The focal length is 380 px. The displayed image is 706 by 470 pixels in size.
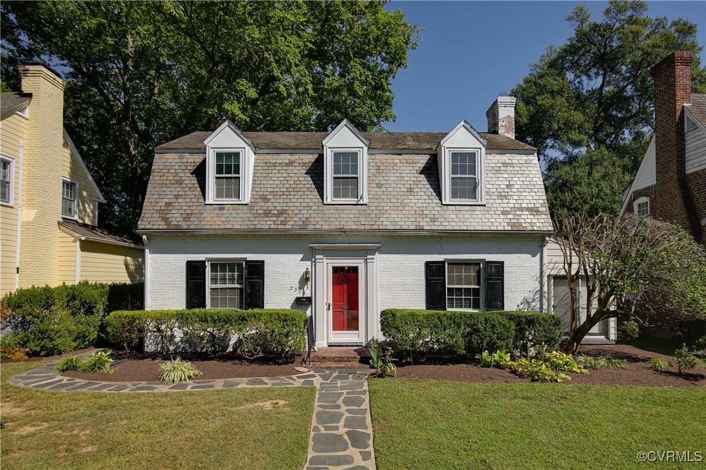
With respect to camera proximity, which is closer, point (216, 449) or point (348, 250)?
point (216, 449)

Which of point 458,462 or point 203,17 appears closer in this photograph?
point 458,462

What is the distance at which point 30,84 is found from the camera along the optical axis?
12.6m

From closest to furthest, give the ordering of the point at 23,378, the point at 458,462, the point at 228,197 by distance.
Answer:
the point at 458,462 < the point at 23,378 < the point at 228,197

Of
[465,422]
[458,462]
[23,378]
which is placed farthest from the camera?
[23,378]

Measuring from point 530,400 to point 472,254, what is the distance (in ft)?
15.5

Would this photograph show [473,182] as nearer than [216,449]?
No

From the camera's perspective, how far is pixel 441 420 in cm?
609

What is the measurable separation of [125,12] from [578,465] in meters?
21.1

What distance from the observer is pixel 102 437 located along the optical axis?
18.6 ft

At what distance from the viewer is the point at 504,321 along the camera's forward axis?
9.35 m

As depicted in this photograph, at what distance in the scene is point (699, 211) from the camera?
12625mm

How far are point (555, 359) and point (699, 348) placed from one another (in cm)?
544

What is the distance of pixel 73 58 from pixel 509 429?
22.5m

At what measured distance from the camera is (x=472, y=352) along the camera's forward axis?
31.9 feet

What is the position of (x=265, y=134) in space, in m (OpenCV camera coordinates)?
(-3.24, -3.72, 13.88)

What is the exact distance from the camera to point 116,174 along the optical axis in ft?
75.6

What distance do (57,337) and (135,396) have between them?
17.7 ft

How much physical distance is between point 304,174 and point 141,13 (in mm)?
10959

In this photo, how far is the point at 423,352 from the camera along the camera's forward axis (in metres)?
9.88

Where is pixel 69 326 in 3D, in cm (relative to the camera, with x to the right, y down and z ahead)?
(-831, 268, 1101)

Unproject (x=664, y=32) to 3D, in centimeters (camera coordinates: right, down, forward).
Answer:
(2113, -1372, 2542)

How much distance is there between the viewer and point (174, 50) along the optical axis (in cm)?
1734
